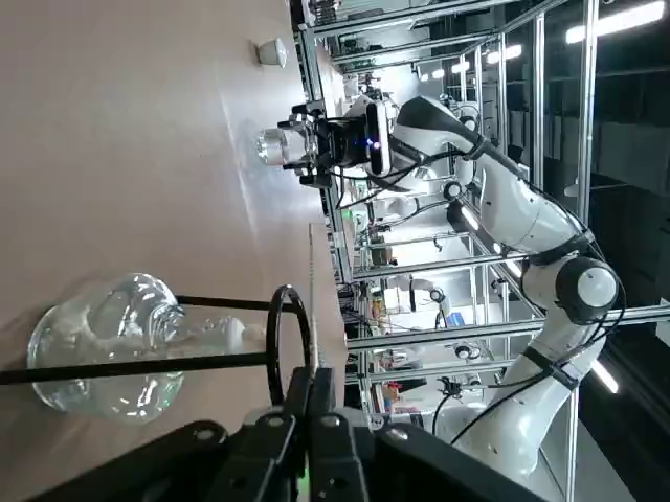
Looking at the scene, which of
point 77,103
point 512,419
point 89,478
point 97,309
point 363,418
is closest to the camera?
point 89,478

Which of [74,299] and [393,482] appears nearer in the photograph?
[393,482]

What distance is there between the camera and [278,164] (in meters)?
0.616

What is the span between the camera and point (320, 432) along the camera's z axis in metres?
0.103

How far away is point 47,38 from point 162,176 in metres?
0.127

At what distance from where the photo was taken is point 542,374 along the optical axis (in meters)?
0.735

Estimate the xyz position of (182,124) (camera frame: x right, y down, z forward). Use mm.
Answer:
(-151, -130, 397)

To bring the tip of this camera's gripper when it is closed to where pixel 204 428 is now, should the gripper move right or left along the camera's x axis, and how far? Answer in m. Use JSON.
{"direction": "left", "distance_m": 0.026}

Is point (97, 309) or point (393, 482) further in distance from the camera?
point (97, 309)

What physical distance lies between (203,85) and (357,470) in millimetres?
476

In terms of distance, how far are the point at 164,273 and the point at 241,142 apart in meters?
0.298

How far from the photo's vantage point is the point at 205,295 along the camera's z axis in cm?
40.0

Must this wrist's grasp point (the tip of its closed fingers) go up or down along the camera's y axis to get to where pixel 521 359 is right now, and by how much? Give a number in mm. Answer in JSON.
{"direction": "down", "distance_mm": 147}

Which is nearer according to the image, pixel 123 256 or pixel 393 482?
pixel 393 482

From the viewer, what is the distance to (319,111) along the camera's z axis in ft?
2.100

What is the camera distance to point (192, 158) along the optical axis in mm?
409

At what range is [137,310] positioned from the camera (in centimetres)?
21.2

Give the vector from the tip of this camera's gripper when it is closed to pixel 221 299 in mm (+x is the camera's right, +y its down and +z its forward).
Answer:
(-74, -20, 133)

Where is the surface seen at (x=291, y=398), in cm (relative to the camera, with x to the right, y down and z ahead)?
(-1.4, 4.3, 12.3)

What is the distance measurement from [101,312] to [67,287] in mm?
37

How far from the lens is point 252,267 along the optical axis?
55.5 centimetres

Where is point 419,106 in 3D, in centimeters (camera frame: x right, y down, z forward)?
(14.3, -26.1, 70.1)

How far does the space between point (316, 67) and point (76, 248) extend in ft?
5.755

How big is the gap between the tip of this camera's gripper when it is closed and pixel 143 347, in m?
0.100

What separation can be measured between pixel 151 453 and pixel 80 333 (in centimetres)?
13.9

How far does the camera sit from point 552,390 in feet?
2.396

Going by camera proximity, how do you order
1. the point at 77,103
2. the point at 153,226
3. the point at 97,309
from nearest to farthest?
the point at 97,309 → the point at 77,103 → the point at 153,226
